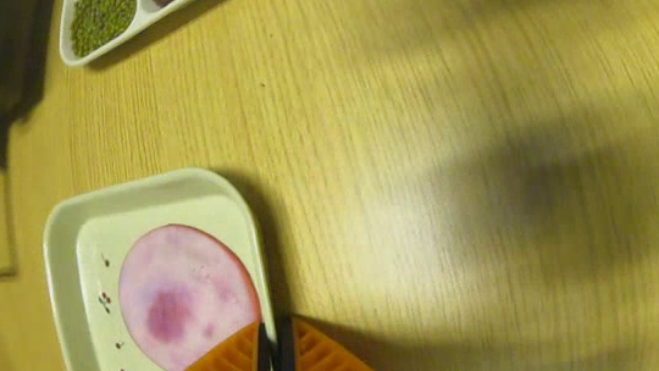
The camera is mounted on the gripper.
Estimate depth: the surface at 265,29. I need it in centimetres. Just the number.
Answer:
16.2
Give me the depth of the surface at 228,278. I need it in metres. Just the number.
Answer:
0.150
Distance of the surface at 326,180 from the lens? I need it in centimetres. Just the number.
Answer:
14.8
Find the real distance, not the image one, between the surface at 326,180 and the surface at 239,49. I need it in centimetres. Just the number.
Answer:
8.1
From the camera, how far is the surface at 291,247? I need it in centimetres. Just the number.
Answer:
15.1
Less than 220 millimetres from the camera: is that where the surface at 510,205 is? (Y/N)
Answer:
Y.
